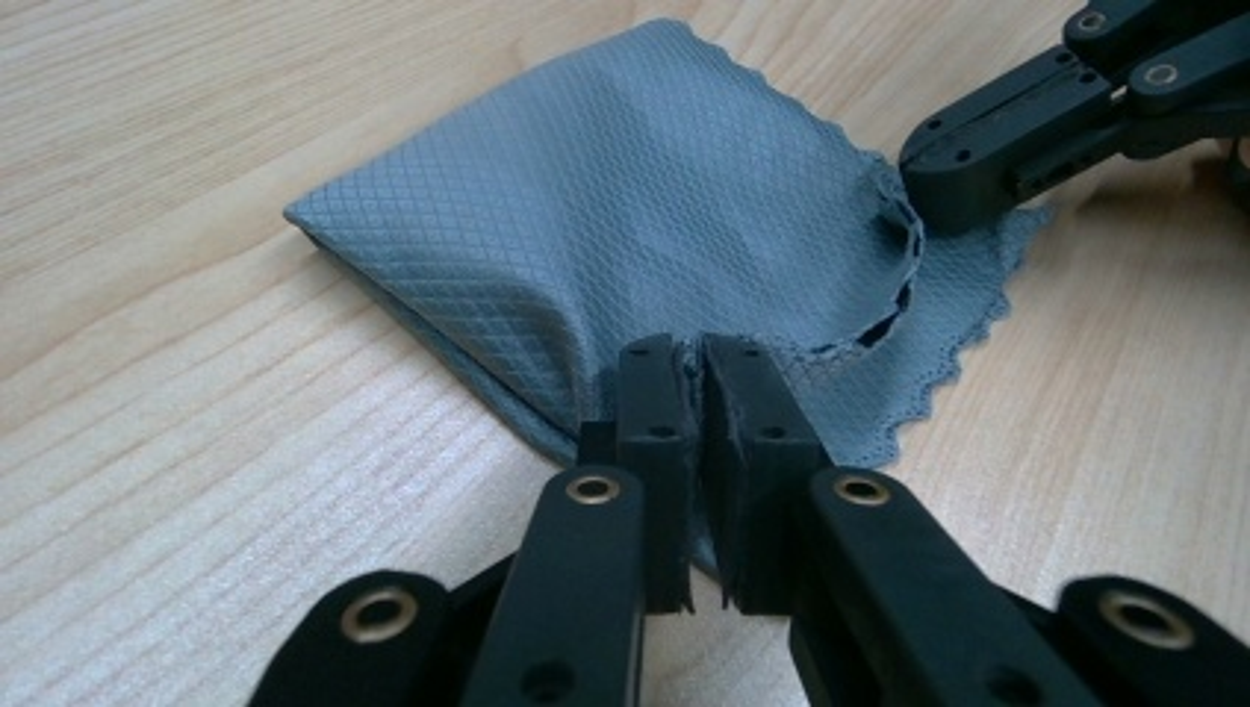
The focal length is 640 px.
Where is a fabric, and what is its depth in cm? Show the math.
Position in the image: (632, 201)
Edge pixels: (420, 136), (928, 405)
Apparent size = sqrt((928 - 420)^2 + (405 - 136)^2) = 575 px
Physical size: about 11.5 cm
Distance from the camera = focal length * physical size / apparent size = 640 * 11.5 / 575 = 12.8 cm
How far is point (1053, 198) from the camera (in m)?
0.18
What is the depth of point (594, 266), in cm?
11.5
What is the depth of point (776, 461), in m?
0.07
